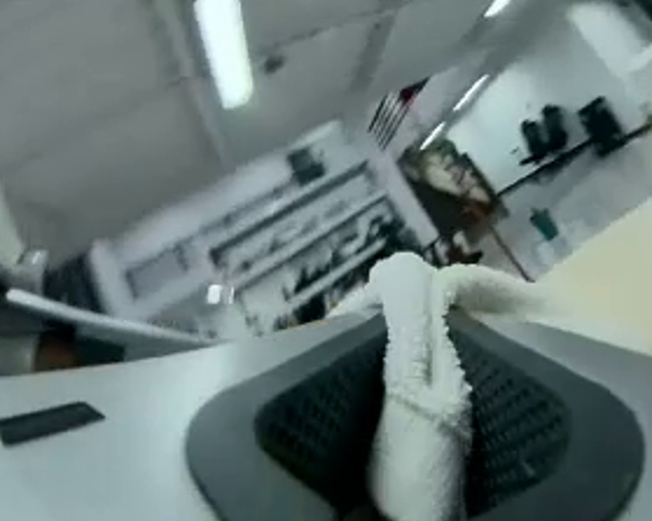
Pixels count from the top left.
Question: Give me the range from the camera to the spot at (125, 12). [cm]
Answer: Its depth is about 171.4cm.

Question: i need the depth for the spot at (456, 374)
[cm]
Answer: Approximately 9.8cm.

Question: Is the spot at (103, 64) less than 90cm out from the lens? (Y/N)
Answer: N.

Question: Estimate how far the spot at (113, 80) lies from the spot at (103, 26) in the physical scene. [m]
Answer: About 0.473m, straight-line.

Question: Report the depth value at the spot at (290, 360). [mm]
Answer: Estimated at 86mm.

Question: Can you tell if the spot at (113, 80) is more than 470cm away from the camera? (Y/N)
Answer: N.

